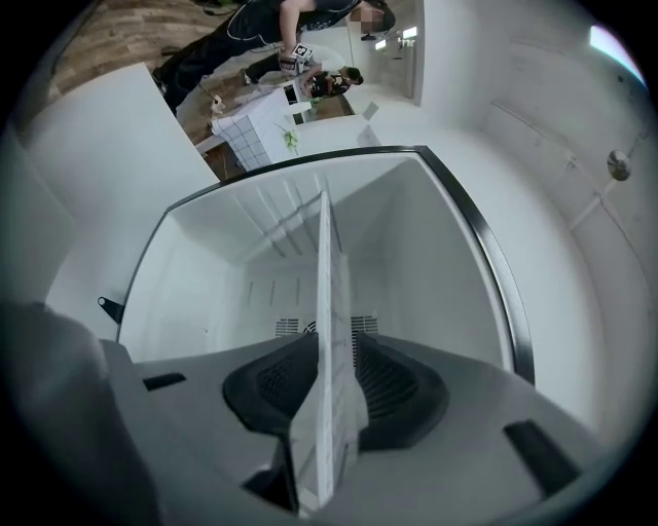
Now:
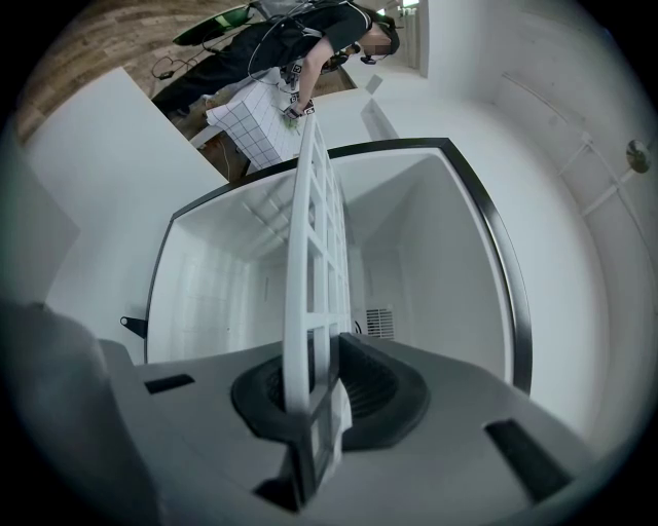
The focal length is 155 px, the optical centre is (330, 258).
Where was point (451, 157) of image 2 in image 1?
moved
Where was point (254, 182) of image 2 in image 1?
moved
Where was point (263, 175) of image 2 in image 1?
moved
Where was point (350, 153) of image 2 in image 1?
moved
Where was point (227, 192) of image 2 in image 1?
moved
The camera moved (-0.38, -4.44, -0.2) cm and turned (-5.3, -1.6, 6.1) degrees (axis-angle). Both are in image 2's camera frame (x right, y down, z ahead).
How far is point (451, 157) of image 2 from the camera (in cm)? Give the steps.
Same point in image 1: it moved, so can't triangulate
Estimated depth ≈ 10.6 cm
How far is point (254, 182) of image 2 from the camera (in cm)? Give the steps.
Same point in image 1: it moved, so can't triangulate
Estimated depth ≈ 14.8 cm
